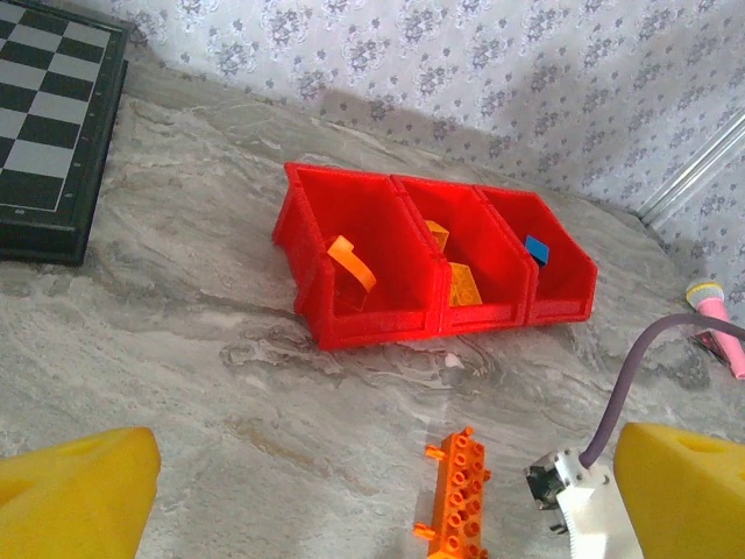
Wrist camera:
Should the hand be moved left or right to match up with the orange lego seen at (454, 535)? right
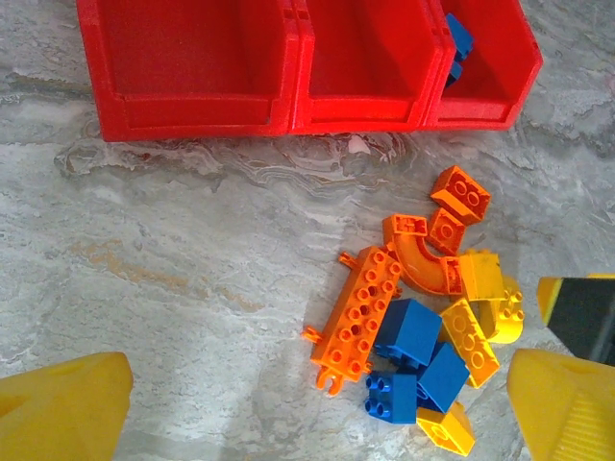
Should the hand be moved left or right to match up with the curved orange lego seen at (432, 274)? right
